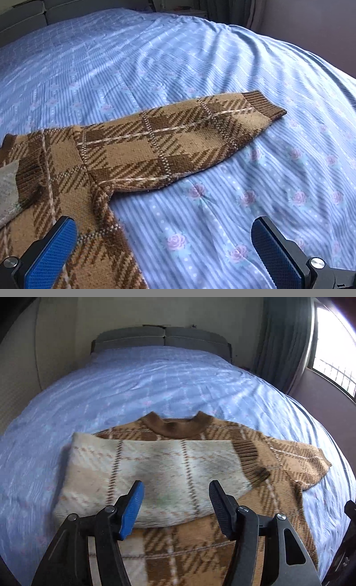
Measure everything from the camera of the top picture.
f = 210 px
In terms of depth, which comes first from the camera: pixel x=115, y=182 or pixel x=35, y=77?

Pixel x=115, y=182.

Which is the more faraway one, pixel x=263, y=71 or the sweater at x=106, y=193?

Pixel x=263, y=71.

What is the distance between the camera and pixel x=229, y=111 (inches)?

13.0 in.

